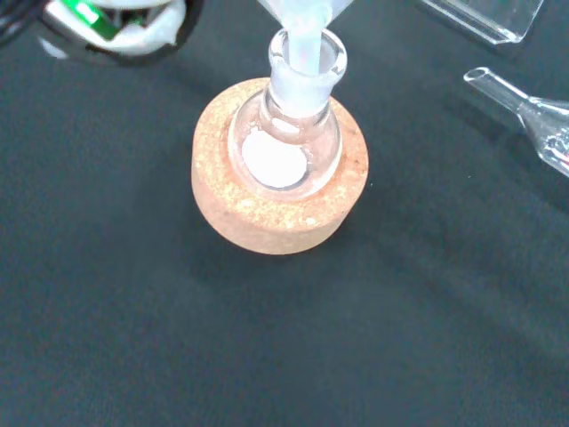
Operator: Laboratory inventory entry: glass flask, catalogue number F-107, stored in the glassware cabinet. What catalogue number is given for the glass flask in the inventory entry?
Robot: F-107
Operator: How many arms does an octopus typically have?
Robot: An octopus typically has eight arms.
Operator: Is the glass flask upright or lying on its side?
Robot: Upright
Operator: In three-dimensional space, how far apart are the round-bottom flask located at [284, 147] and point [374, 404] (centimeters)? Answer in JSON.
Robot: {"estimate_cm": 11.5}
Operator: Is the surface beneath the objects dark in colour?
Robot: Yes, it is dark
Operator: From where the camera stands, is point [543, 387] or point [73, 343] closer? Answer in JSON.
Robot: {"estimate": "point [73, 343]"}
Operator: Quick one: depth of the round-bottom flask located at [284, 147] (centimeters)? Answer in JSON.
Robot: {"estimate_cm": 22.5}
Operator: Give me the range from the camera to point [224, 53]. Use centimeters. Answer in JSON.
Robot: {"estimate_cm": 29.3}
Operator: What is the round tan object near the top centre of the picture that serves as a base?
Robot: A cork ring stand
